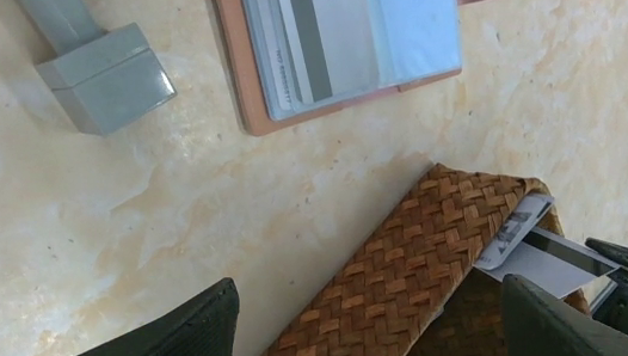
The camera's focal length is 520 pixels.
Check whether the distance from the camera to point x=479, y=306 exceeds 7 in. Yes.
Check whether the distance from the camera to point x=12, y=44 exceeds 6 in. Yes.
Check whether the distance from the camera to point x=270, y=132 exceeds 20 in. No.
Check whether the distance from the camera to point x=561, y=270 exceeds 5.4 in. Yes.
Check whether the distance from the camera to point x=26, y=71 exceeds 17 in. No.
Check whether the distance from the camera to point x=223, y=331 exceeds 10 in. No.
